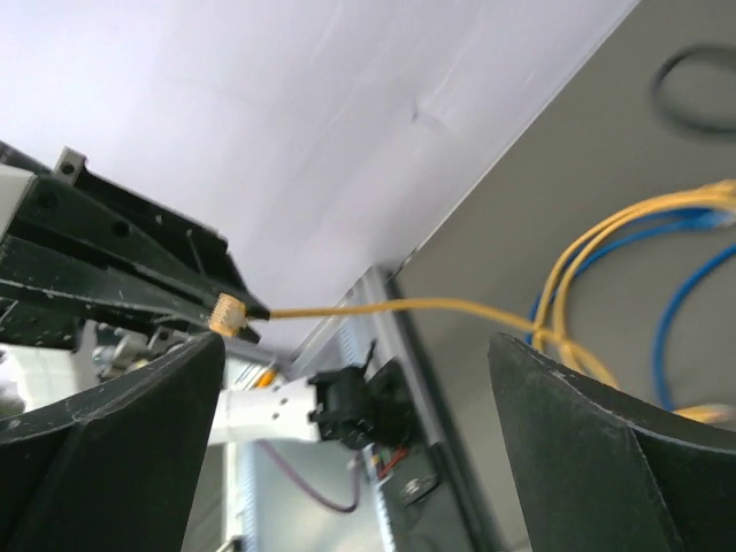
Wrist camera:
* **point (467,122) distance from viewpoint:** 68.9 cm
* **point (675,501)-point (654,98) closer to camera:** point (675,501)
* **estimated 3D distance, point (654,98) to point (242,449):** 95.7 cm
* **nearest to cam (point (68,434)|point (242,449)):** point (68,434)
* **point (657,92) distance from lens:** 48.7 cm
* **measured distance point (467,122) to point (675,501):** 69.3 cm
